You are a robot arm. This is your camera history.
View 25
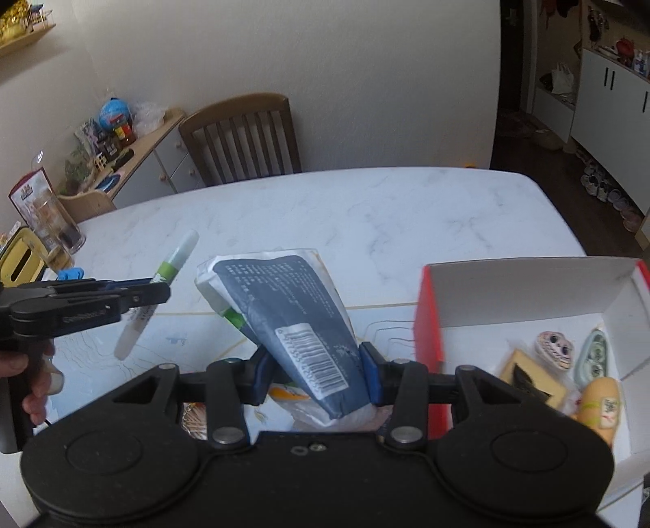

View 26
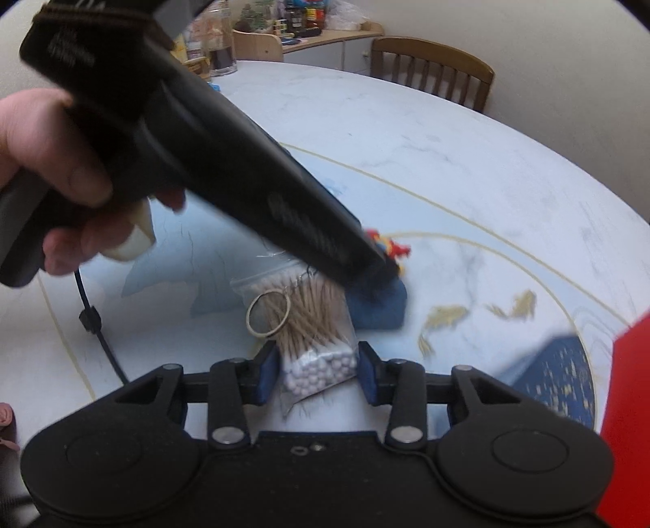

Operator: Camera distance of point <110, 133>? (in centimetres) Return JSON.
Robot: {"value_cm": 6.8}
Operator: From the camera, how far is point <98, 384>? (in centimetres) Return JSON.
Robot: {"value_cm": 15.0}
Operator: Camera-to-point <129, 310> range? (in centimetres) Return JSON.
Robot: {"value_cm": 18.4}
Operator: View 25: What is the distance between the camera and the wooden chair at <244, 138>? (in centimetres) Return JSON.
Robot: {"value_cm": 108.7}
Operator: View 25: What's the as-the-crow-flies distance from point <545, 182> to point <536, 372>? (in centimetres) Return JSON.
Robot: {"value_cm": 197.5}
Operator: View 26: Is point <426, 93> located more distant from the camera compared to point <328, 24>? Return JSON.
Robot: {"value": false}
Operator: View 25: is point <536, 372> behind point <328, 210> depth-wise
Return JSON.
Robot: {"value": false}
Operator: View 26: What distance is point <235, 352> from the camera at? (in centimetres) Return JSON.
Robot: {"value_cm": 16.9}
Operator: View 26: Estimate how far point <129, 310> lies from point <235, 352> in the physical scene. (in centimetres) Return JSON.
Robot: {"value_cm": 8.9}
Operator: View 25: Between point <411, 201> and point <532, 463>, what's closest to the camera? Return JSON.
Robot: {"value": "point <532, 463>"}
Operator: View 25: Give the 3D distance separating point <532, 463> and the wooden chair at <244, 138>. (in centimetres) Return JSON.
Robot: {"value_cm": 124.9}
